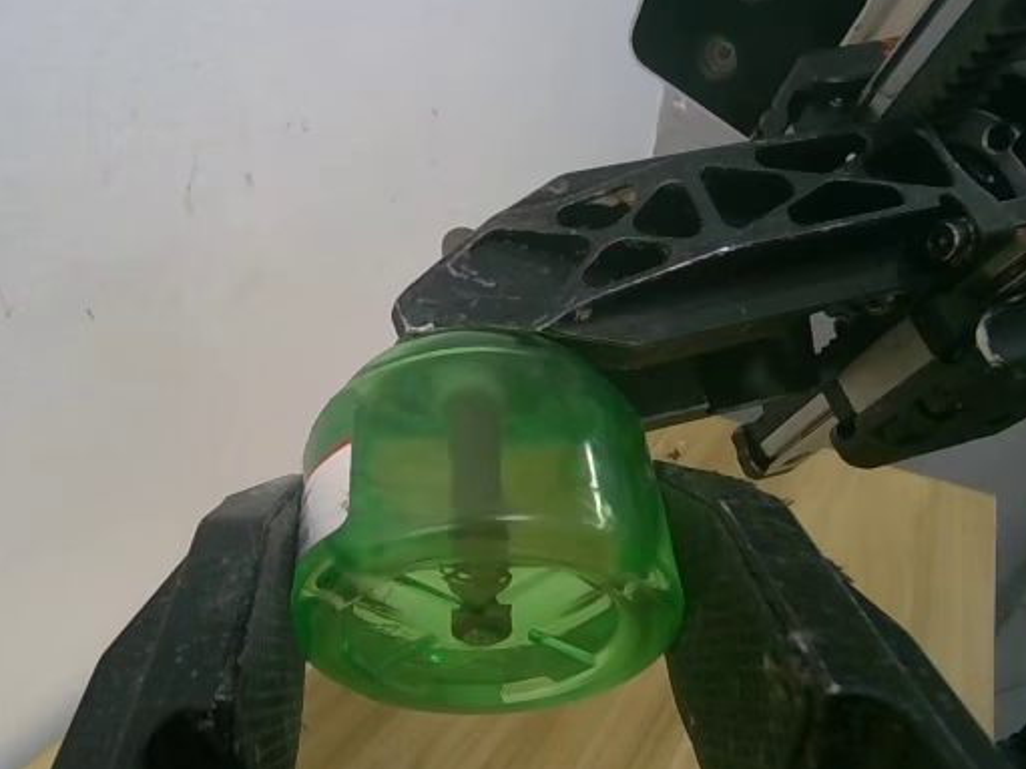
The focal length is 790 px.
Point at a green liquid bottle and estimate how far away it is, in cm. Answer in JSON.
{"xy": [484, 569], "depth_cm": 7.4}
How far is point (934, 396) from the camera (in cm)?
10.6
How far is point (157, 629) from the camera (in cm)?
6.8
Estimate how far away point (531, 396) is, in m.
0.082
